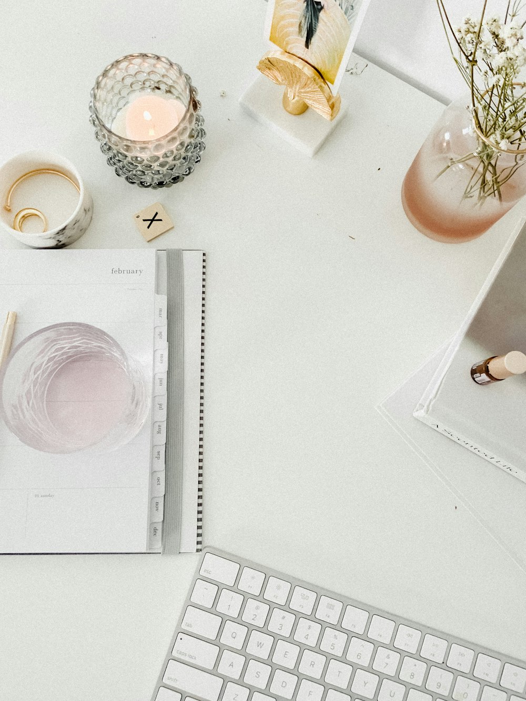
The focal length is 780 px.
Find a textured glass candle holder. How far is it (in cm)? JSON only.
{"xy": [154, 151], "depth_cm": 50.5}
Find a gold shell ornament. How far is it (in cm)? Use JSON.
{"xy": [300, 84], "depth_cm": 51.6}
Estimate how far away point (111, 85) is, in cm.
52.2
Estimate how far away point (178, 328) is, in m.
0.53
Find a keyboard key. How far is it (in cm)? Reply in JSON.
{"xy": [195, 651], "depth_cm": 48.5}
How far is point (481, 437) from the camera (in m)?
0.49
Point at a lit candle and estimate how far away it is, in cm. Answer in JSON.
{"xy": [148, 117], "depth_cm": 52.6}
